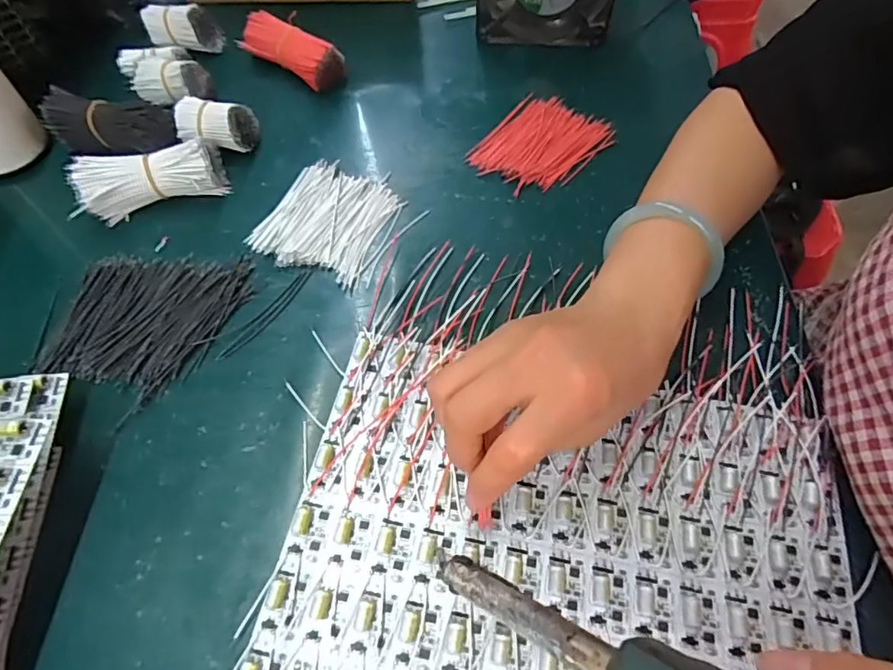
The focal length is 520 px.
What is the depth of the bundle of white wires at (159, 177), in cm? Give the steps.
Opposite edges: (74, 194), (226, 173)
Real span ≈ 10.9 cm
Apparent span = √((226 - 74)² + (194 - 173)²) = 153 px
Distance = focal length · real span / apparent span = 520 · 10.9 / 153 = 37.0 cm
